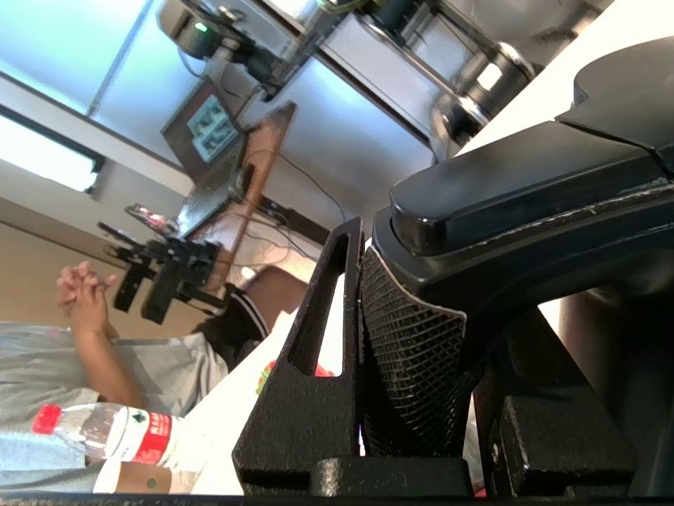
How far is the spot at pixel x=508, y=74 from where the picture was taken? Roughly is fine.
Roughly 1079 millimetres from the viewpoint.

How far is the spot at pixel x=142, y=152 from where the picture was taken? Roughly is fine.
Roughly 1670 millimetres from the viewpoint.

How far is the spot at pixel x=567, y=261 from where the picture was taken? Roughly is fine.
Roughly 68 millimetres from the viewpoint.

